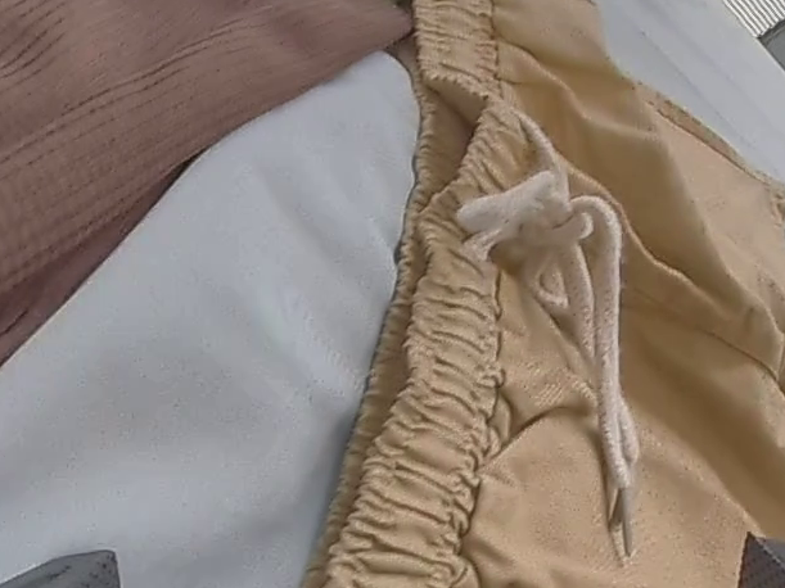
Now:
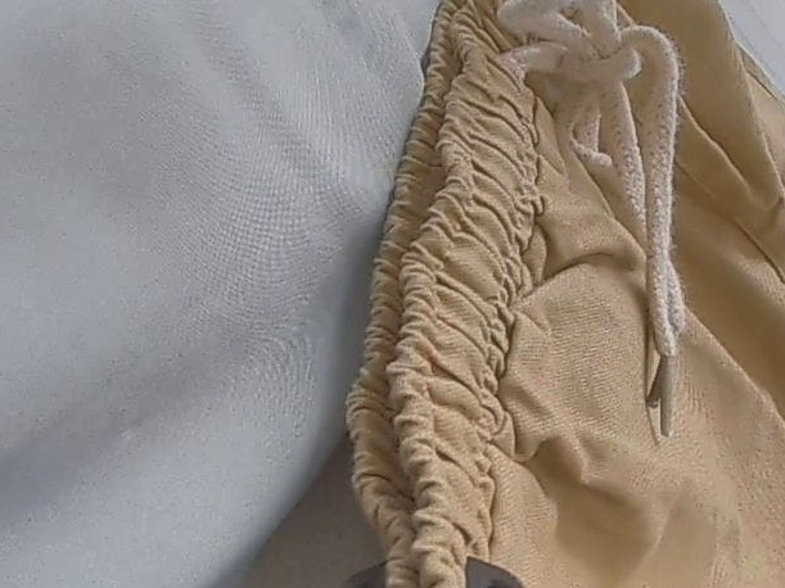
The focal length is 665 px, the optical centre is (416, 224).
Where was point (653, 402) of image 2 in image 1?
[615, 528]
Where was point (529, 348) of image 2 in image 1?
[494, 504]
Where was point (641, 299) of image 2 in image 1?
[596, 442]
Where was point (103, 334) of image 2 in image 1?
[166, 547]
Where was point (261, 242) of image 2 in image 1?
[273, 454]
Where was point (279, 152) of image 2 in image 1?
[283, 381]
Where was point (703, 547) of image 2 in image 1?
out of view
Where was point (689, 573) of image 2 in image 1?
out of view
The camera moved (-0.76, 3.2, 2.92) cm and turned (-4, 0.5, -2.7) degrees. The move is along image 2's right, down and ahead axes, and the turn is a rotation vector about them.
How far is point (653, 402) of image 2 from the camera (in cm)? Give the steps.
Match in image 1: (615, 528)
Lens distortion: too large to triangulate
Estimated depth ≈ 14.8 cm
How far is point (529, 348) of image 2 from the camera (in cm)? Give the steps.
Match in image 1: (494, 504)
Lens distortion: too large to triangulate
Estimated depth ≈ 12.0 cm
